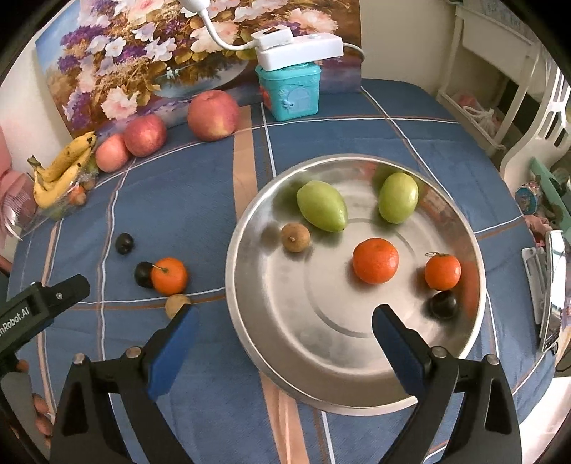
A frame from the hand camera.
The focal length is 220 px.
[INFO] the brown fruit located at (x=296, y=237) span across: 0.025 m
[INFO] the brown fruit located at (x=296, y=237) observed depth: 0.178 m
[INFO] Distance (the brown fruit located at (x=296, y=237), the metal bowl located at (x=300, y=311)): 0.061 m
[INFO] front-most of the metal bowl, the teal box: the metal bowl
